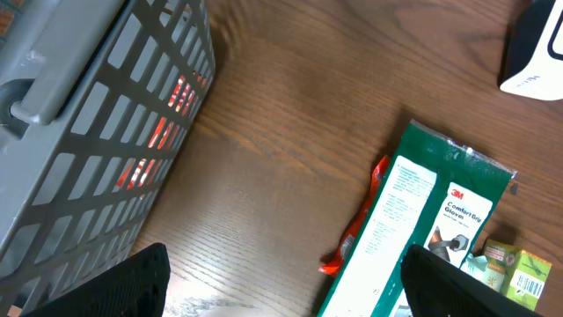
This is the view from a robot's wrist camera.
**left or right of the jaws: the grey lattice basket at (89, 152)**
left

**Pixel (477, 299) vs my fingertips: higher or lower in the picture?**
lower

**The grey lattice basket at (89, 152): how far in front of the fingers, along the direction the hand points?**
6 cm

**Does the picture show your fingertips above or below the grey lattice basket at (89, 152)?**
below

